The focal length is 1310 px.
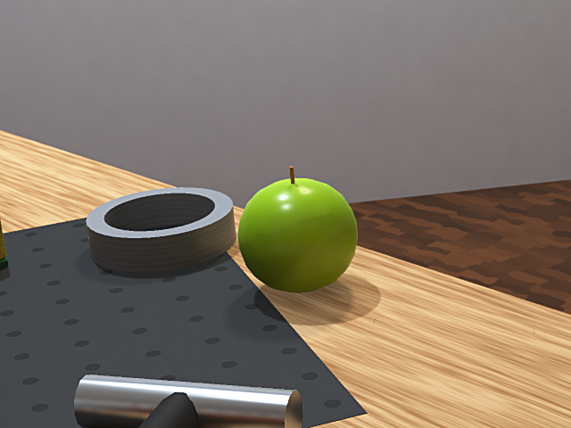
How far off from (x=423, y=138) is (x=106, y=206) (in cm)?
253.7

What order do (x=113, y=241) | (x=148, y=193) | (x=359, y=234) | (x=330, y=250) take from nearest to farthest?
(x=330, y=250), (x=113, y=241), (x=148, y=193), (x=359, y=234)

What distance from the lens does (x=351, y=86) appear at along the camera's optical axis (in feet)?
10.959

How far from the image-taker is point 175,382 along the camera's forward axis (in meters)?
0.640

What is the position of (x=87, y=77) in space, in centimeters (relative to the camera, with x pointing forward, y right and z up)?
(328.8, -49.5, 34.3)

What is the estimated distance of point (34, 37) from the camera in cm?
324.6

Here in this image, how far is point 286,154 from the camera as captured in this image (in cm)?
338.8

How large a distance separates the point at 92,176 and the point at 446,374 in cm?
46.9

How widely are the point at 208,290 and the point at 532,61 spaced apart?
2.658m

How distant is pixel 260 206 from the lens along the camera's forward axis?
776 mm

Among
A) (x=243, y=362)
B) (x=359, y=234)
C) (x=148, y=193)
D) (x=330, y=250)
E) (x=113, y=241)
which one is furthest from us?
(x=359, y=234)

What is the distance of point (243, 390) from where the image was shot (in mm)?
627

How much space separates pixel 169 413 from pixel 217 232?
0.266 meters

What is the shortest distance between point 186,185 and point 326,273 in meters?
2.640

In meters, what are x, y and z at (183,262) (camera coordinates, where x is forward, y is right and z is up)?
(0.855, -0.067, -0.032)

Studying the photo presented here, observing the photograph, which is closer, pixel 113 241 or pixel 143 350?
pixel 143 350

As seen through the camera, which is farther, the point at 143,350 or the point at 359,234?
the point at 359,234

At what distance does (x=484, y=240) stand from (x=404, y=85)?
490mm

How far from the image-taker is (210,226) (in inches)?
33.86

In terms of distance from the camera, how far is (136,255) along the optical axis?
85.2 cm

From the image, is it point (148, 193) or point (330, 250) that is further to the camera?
point (148, 193)

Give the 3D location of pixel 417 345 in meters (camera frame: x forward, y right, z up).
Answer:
(0.716, 0.072, -0.072)

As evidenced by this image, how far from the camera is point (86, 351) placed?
747 mm
